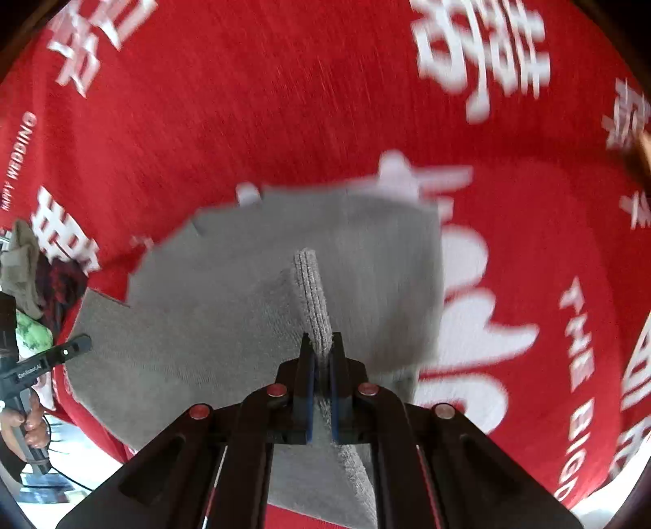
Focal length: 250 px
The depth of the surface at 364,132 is 22.4 cm.
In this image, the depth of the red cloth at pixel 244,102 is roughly 18.6 cm.
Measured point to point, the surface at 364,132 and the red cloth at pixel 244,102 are 12.4 cm apart.
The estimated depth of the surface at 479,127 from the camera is 19.4 cm.
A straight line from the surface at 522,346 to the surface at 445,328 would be 7.8 cm long.
